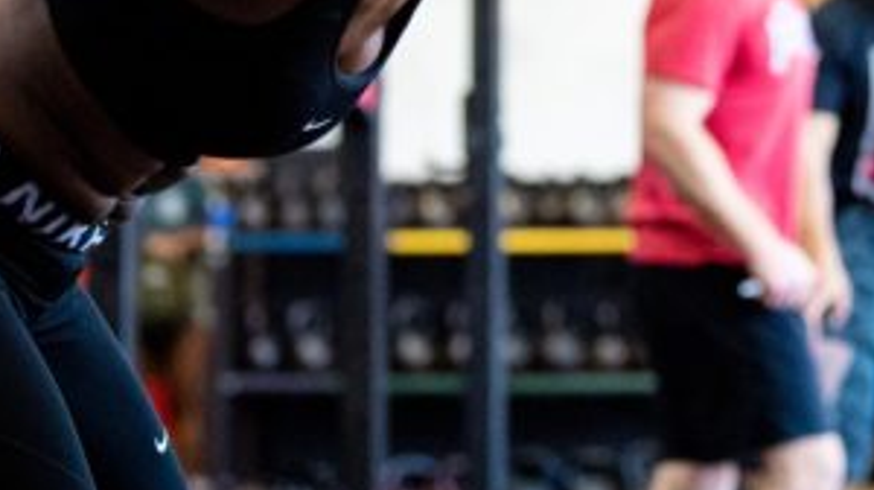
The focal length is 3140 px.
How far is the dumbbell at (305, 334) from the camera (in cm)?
1083.6
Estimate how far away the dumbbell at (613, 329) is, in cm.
1075.8
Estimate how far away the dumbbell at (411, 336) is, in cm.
1076.2
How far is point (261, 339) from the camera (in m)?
10.930
